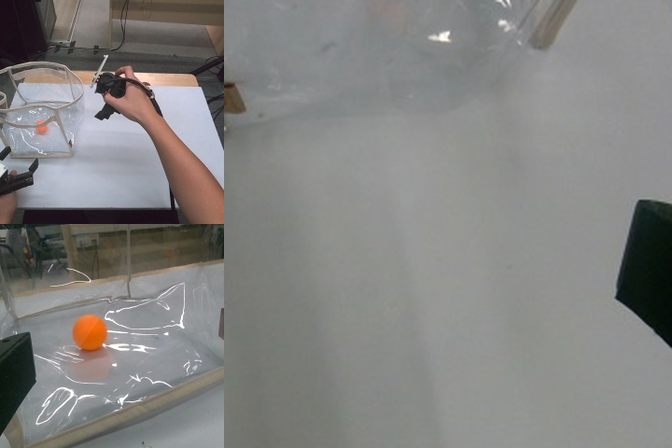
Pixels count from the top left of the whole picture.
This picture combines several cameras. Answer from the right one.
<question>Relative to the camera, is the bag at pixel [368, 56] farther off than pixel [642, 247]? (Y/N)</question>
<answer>Y</answer>
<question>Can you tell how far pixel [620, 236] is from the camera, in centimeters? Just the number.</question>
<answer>29.2</answer>
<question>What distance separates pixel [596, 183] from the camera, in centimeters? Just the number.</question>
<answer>29.2</answer>
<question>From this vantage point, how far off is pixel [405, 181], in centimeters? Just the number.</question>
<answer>26.6</answer>
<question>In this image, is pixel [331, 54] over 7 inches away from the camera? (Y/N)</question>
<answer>Y</answer>
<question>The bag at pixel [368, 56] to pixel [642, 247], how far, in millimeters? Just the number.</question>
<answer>232</answer>
